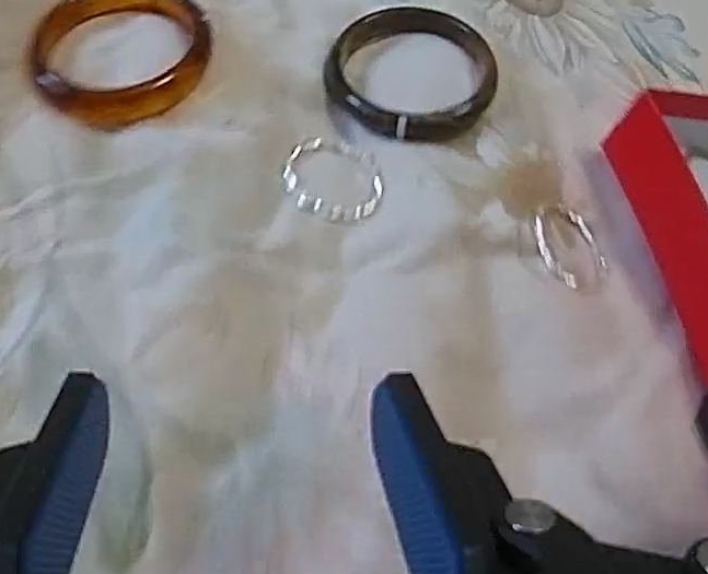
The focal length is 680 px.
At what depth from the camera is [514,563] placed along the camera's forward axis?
0.080 m

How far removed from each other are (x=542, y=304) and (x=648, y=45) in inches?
8.56

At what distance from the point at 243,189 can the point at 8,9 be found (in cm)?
12.7

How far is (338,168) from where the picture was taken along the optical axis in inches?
10.05

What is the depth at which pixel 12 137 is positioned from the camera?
219 millimetres

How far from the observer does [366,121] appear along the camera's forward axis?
0.270m

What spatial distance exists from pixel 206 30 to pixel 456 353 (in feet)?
0.525

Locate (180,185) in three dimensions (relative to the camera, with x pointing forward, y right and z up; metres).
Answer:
(0.228, -0.061, 0.035)

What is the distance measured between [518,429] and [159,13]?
220 millimetres

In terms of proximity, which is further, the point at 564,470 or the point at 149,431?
the point at 564,470

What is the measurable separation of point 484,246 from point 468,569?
18.3cm

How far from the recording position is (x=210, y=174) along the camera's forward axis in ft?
0.769

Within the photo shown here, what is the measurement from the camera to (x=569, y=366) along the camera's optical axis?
0.240m

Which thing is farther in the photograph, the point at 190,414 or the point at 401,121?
the point at 401,121

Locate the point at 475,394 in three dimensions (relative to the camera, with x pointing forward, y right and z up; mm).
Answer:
(221, 41, -36)

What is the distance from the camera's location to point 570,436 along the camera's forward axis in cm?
22.5

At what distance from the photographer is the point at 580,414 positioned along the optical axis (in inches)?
9.07

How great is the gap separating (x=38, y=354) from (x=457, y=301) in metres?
0.140

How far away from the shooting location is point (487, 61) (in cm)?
28.2

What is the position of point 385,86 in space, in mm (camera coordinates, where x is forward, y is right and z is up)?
(283, 15, 86)

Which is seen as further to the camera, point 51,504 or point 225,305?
point 225,305

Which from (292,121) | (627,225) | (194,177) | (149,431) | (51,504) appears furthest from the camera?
(627,225)

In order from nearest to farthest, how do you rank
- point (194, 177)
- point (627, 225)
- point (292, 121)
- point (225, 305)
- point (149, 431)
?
point (149, 431) < point (225, 305) < point (194, 177) < point (292, 121) < point (627, 225)
